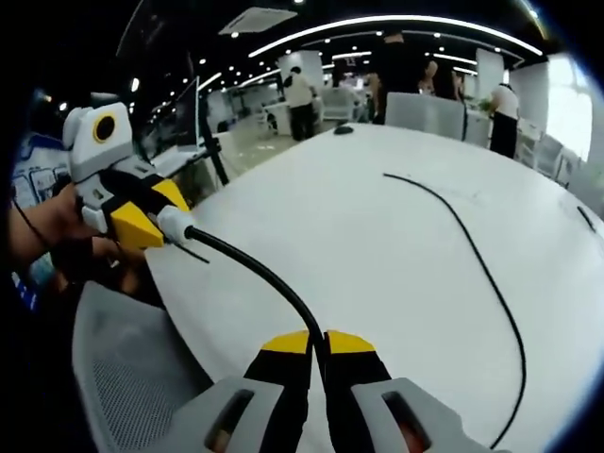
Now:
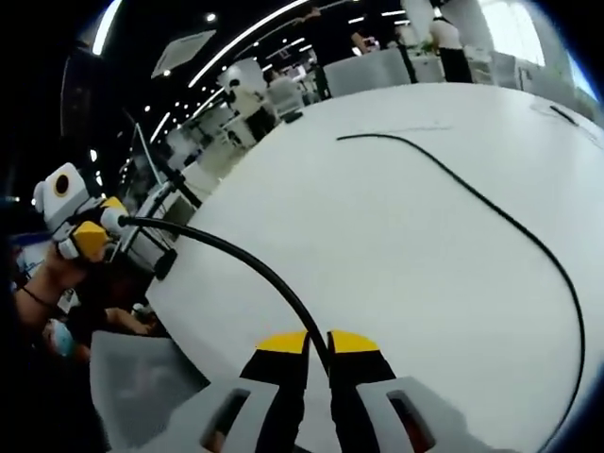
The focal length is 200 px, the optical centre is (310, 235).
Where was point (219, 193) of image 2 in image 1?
[250, 177]
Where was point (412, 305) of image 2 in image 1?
[409, 354]
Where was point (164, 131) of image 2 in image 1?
[209, 89]
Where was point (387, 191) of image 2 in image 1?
[416, 246]
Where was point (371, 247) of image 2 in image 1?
[390, 294]
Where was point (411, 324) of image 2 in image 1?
[404, 369]
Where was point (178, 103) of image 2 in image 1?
[233, 68]
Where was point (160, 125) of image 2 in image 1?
[208, 81]
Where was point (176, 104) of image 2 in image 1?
[231, 68]
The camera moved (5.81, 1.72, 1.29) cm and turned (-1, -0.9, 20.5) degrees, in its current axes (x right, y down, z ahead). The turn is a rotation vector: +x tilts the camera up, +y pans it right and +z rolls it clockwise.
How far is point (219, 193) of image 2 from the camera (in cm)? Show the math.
Match in image 1: (250, 177)
Lens distortion: too large to triangulate
Depth by eye ≈ 60.4 cm
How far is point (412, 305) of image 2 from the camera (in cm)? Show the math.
Match in image 1: (409, 354)
Lens distortion: too large to triangulate
Depth by eye ≈ 16.8 cm
